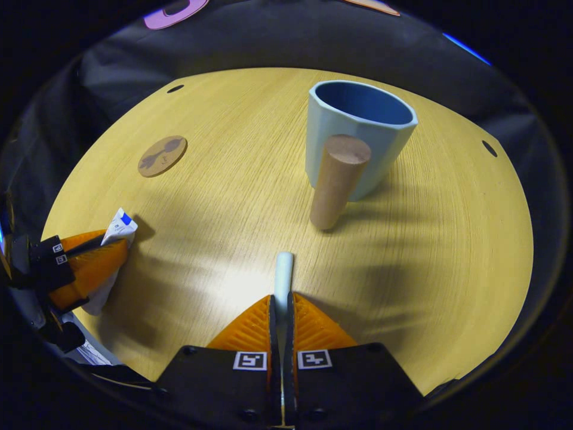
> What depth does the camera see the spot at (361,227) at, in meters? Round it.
0.17 m
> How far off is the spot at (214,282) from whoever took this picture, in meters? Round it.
0.15 m
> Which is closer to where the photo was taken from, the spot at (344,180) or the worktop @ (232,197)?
The spot at (344,180)
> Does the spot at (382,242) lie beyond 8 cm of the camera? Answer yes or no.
Yes
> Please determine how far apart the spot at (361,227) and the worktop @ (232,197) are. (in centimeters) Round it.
13 cm
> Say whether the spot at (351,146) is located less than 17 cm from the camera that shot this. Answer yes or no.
Yes
